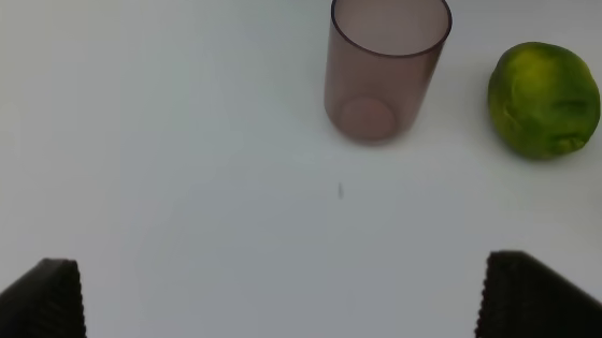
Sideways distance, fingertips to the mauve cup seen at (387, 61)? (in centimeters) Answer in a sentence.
The lateral move that lines the hand up with the mauve cup seen at (387, 61) is 6.6 centimeters to the right.
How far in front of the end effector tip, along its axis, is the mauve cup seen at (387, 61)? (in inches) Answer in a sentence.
The mauve cup seen at (387, 61) lies ahead of the gripper tips, along the gripper axis, by 9.4 inches.
